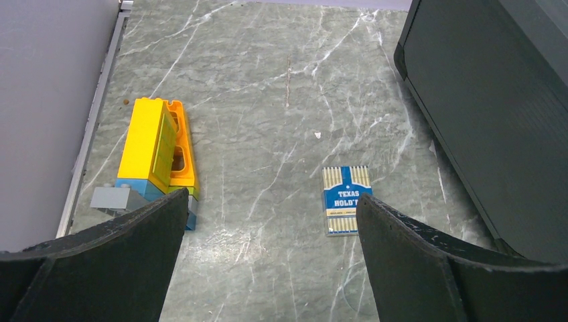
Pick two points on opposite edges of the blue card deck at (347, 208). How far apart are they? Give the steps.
True size ≈ 9.1 cm
Edges: (346, 165), (349, 234)
Size in pixels = sqrt((349 - 346)^2 + (234 - 165)^2) = 69 px
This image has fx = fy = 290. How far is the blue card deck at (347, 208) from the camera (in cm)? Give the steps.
Depth = focal length * true size / size in pixels = 290 * 9.1 / 69 = 38.2 cm
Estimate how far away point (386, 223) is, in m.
0.107
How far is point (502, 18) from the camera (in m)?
0.228
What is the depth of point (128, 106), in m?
0.435
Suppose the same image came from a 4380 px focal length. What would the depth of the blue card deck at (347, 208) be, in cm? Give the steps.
Depth = focal length * true size / size in pixels = 4380 * 9.1 / 69 = 577.7 cm
